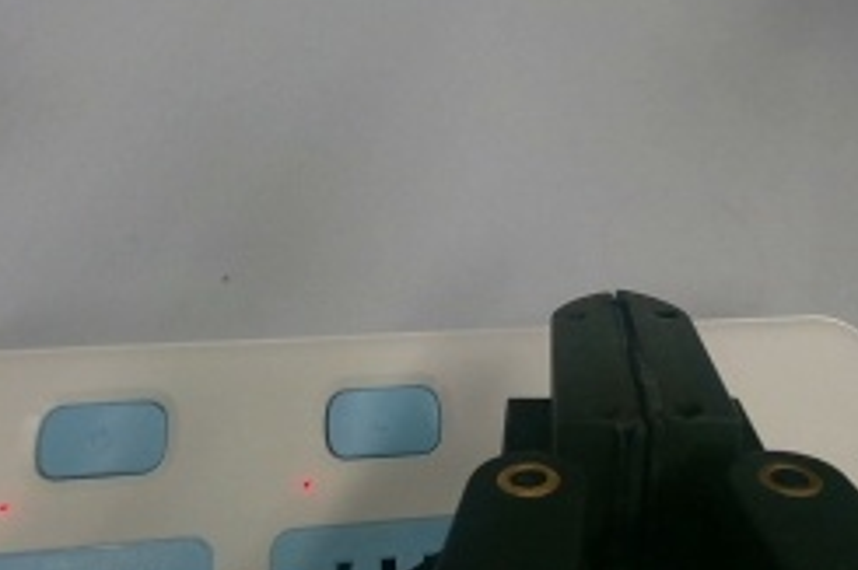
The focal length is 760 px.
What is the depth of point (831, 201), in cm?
19.3
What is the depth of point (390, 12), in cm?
19.5
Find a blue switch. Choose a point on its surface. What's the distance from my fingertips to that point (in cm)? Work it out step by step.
Where the fingertips would meet: at (607, 358), depth ≈ 11.4 cm
Blue switch: at (103, 438), depth ≈ 11.6 cm
Forward = object depth - fingertip depth = 11.6 - 11.4 = 0.2 cm
Right of the fingertips ≈ -7.7 cm
Down from the fingertips ≈ 1.3 cm
Distance = sqrt(forward^2 + right^2 + down^2) = sqrt(0.2^2 + (-7.7)^2 + 1.3^2) = 7.8 cm
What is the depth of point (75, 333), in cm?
15.1
